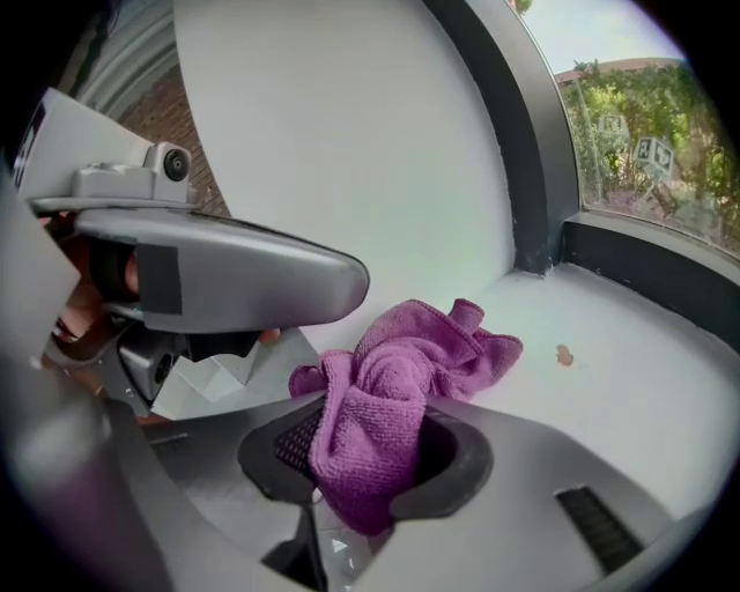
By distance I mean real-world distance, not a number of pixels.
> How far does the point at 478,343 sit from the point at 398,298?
~0.075 m
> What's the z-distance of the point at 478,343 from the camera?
0.107 m, roughly.
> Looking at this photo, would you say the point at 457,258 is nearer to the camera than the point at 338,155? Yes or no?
No.
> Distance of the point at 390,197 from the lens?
Somewhere near 0.120 m.
